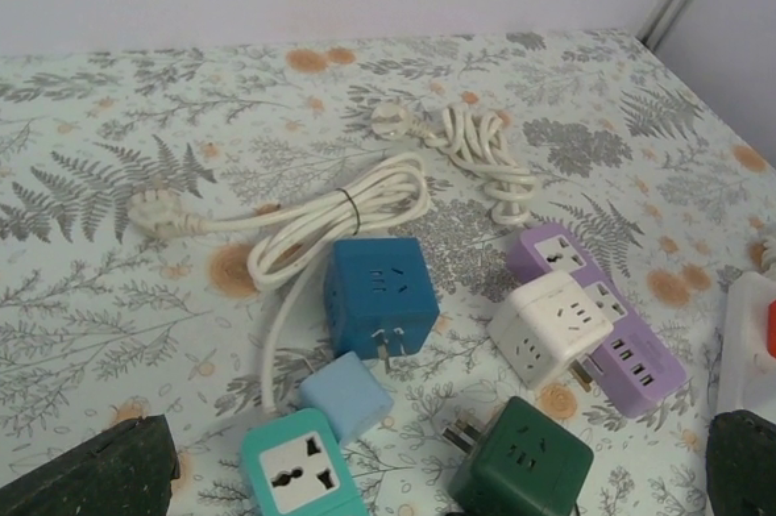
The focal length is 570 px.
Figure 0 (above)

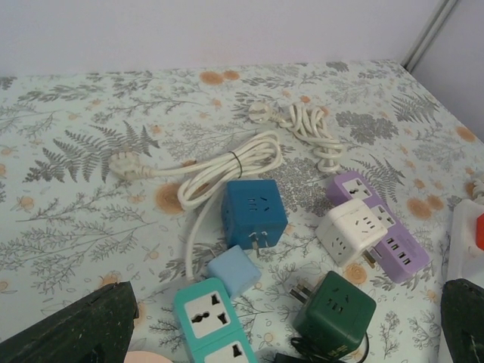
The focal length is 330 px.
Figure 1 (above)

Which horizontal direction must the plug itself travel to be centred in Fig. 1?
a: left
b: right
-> a: left
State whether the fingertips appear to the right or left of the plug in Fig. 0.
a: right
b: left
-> b: left
